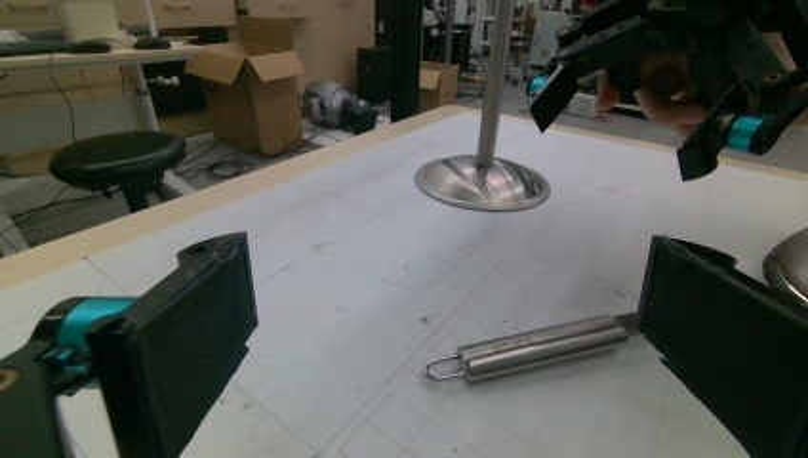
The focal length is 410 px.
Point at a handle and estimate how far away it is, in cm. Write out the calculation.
Position in the image: (534, 348)
Endpoints: (528, 332), (536, 365)
Span in pixels = √((536 − 528)² + (365 − 332)²) = 34 px
Actual span ≈ 1.8 cm
Distance from the camera = focal length × actual span ÷ span in pixels = 410 × 1.8 ÷ 34 = 21.7 cm
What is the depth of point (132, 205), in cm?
112.1
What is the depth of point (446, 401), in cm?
21.4
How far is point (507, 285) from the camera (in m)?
0.303
